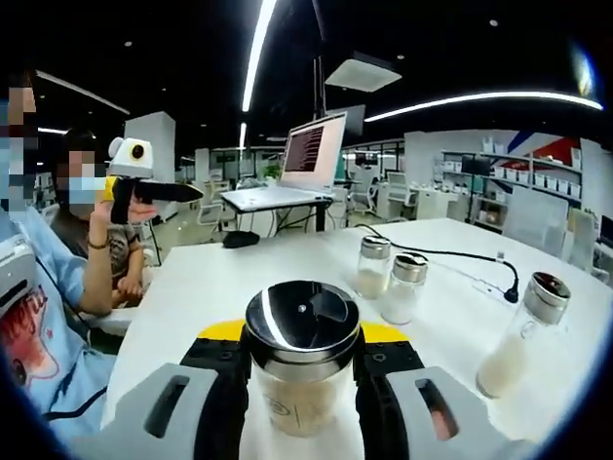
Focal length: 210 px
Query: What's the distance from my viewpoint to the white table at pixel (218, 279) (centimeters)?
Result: 34.6
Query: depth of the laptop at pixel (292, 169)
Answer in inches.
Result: 28.7
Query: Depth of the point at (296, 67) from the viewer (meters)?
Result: 2.483
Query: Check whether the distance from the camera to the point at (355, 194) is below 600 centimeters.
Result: Yes.
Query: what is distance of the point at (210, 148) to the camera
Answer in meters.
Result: 4.608
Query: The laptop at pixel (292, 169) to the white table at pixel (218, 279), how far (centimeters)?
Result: 50.6
